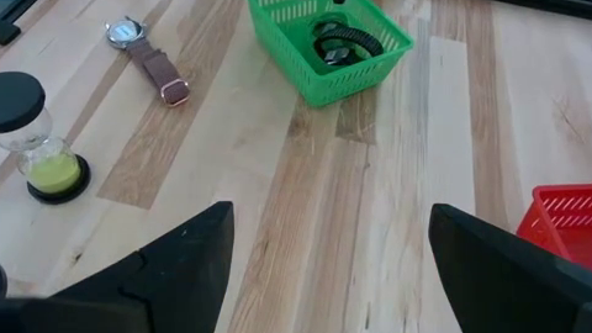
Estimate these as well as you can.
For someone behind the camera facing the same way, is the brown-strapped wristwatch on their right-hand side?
no
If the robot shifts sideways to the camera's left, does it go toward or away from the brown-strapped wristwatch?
toward
